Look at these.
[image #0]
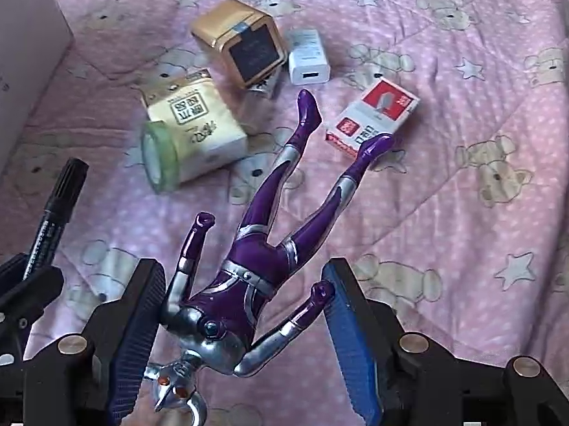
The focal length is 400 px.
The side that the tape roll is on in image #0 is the left.
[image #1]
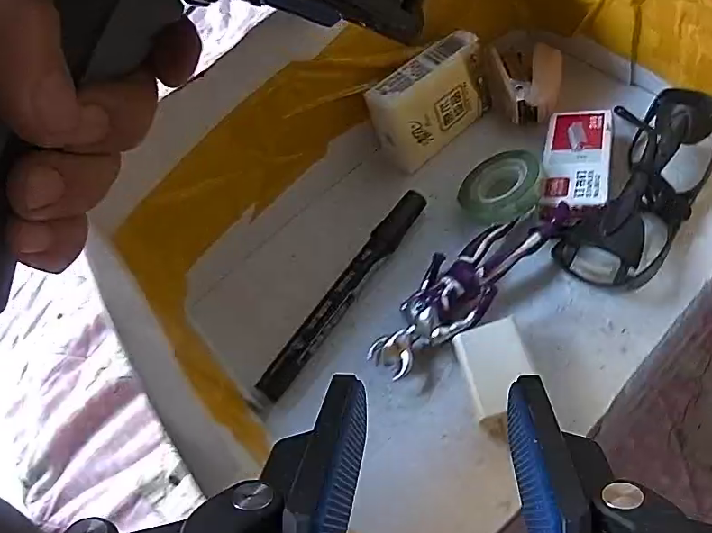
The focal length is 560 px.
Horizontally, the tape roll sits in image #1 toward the right.
